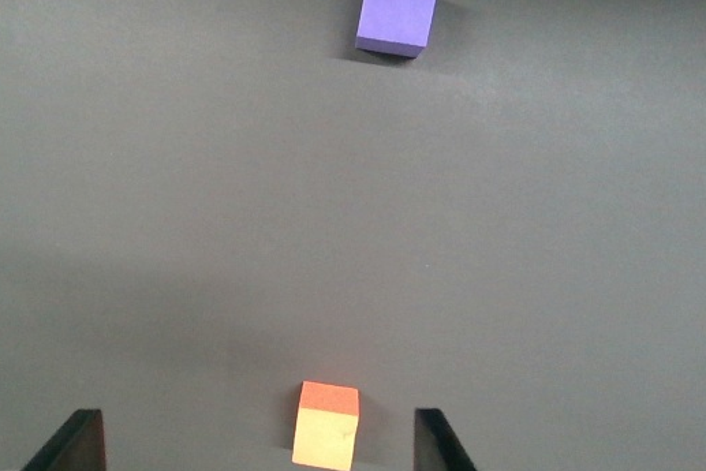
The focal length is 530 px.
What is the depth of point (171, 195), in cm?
55.9
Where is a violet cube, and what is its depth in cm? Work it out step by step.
Location: (399, 0)
Edges: (362, 5), (431, 17)
Size in the image = sqrt((431 - 362)^2 + (17 - 5)^2) = 70 px
Actual size: about 6.1 cm
Depth = focal length * actual size / size in the image = 530 * 6.1 / 70 = 46.2 cm
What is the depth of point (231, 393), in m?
0.588
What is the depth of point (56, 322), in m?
0.598
